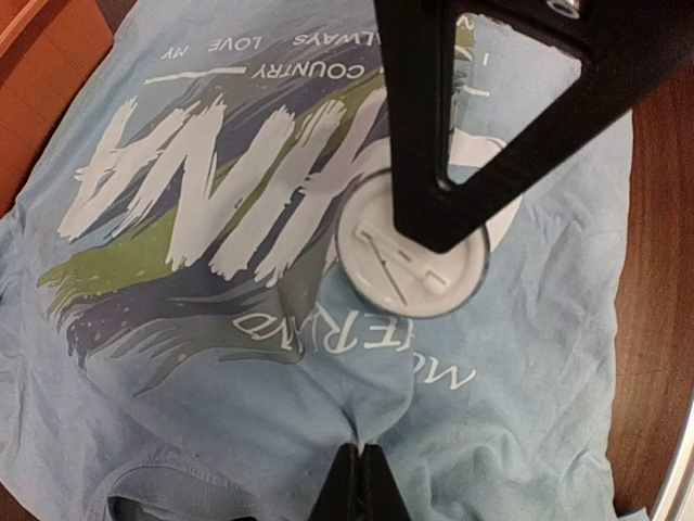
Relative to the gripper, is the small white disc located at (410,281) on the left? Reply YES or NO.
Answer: NO
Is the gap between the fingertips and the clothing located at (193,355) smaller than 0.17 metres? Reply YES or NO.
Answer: YES
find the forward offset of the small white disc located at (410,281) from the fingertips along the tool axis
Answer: ~2.4 centimetres
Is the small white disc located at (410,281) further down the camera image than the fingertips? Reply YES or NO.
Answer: NO
